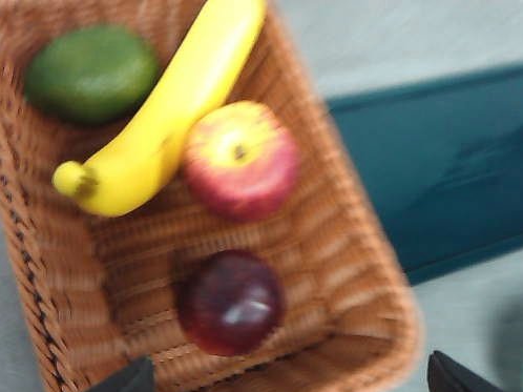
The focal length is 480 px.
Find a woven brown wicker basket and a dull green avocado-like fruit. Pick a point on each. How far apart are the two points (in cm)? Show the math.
Woven brown wicker basket: pixel (22, 209), depth: about 25.0 cm
Dull green avocado-like fruit: pixel (91, 71), depth: about 28.7 cm
Offset in the image plane: about 8.8 cm
Depth offset = 28.7 - 25.0 = 3.7 cm
Total distance = sqrt(offset in the image plane^2 + depth offset^2) = sqrt(8.8^2 + 3.7^2) = 9.5 cm
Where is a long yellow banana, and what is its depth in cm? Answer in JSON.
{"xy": [175, 100], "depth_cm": 29.6}
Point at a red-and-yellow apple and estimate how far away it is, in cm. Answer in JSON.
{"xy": [239, 160], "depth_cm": 27.4}
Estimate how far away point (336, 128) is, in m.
0.384
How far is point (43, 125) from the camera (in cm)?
30.5
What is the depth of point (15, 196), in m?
0.251
